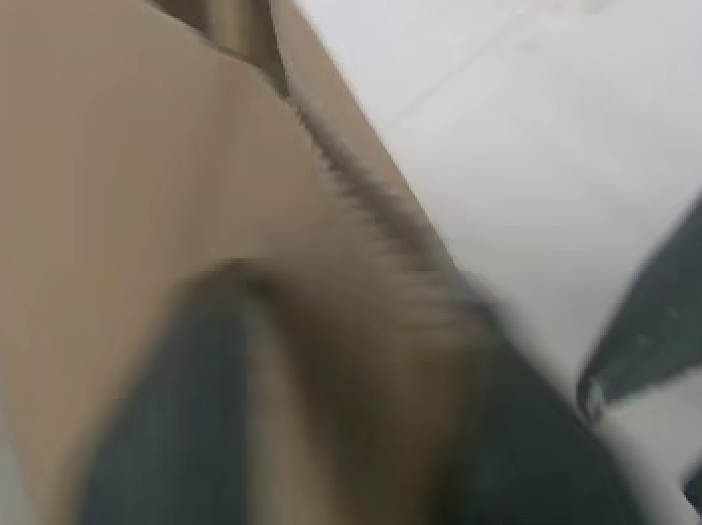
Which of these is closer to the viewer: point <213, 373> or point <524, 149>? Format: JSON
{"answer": "point <213, 373>"}
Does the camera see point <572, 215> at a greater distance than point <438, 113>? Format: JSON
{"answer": false}
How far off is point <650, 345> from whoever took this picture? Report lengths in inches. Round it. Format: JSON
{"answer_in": 5}
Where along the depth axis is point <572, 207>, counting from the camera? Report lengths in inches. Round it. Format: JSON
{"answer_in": 13}
